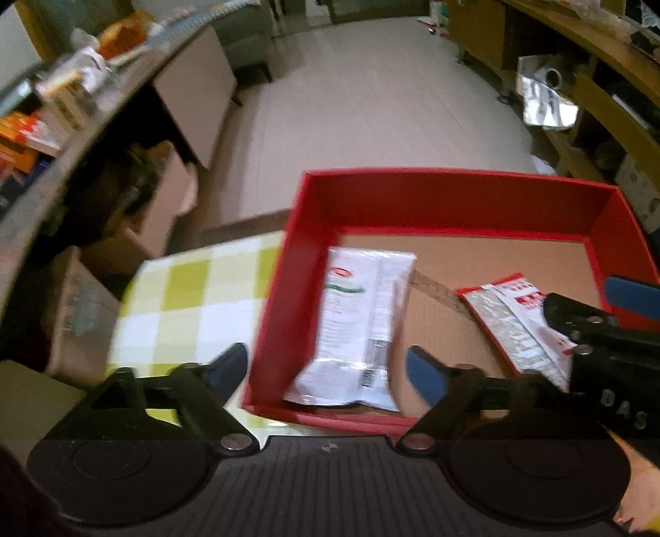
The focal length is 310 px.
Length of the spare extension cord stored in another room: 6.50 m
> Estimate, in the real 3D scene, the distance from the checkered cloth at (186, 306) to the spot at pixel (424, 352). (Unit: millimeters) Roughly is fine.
232 millimeters
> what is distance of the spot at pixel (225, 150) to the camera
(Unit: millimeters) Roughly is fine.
881 millimeters
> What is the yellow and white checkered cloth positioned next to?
The checkered cloth is next to, and partly beneath, the red open box.
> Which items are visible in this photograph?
The photograph shows a red open box, two packets, a checkered cloth, cardboard boxes, shelving and black gripper parts.
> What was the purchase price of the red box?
The photograph cannot reveal the price.
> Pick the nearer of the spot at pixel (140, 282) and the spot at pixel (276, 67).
The spot at pixel (140, 282)
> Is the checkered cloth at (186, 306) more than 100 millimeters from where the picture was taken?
Yep
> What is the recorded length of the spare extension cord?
The spare extension cord is recorded as being 6.50 m long.
